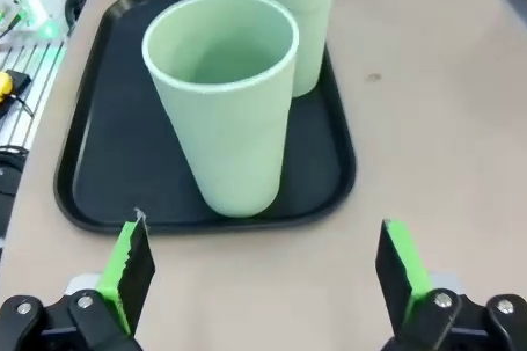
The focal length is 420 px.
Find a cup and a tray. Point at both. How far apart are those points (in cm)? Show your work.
Cup: at (220, 49), depth ≈ 28.3 cm
Tray: at (122, 163), depth ≈ 36.9 cm
Offset in the image plane ≈ 13.3 cm
Depth offset = 36.9 - 28.3 = 8.6 cm
Straight-line distance = √(offset in the image plane² + depth offset²) = √(13.3² + 8.6²) = 15.8 cm
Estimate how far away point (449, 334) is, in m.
0.086
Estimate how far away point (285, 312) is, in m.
0.278
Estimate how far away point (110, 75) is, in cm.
44.6
